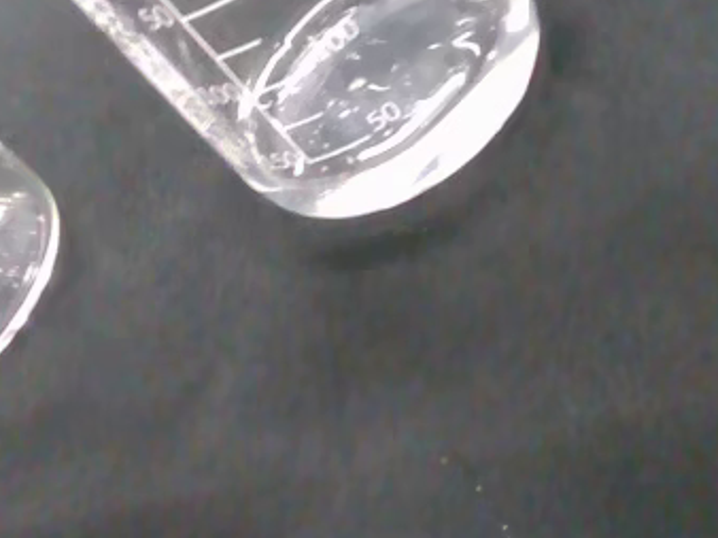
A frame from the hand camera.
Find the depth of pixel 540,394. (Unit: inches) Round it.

7

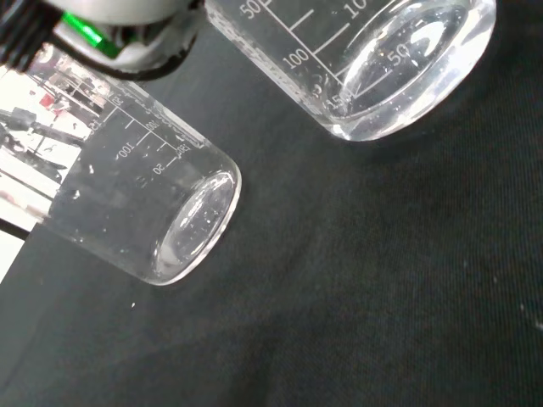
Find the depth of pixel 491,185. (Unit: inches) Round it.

4

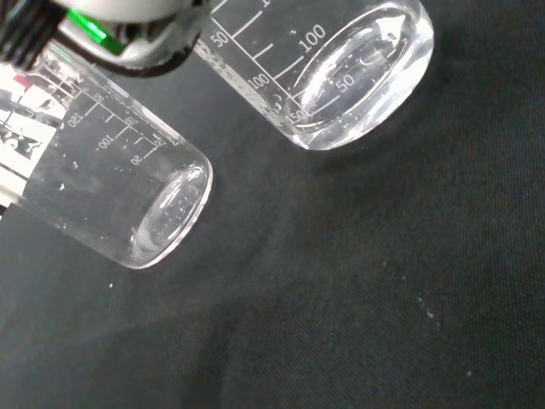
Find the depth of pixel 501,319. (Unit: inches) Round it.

4

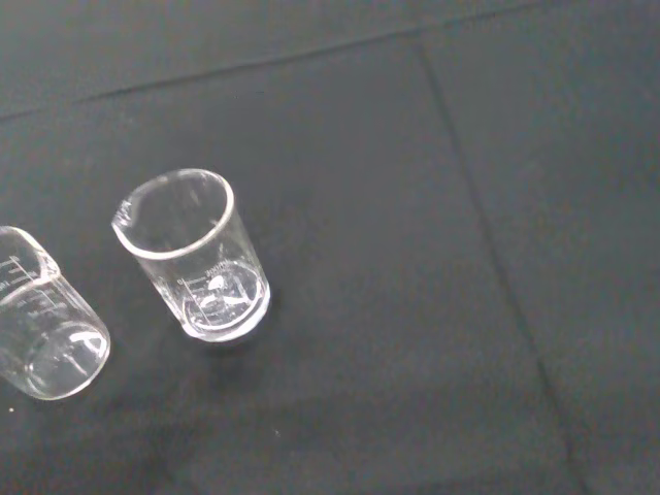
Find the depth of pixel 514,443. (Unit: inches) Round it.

13

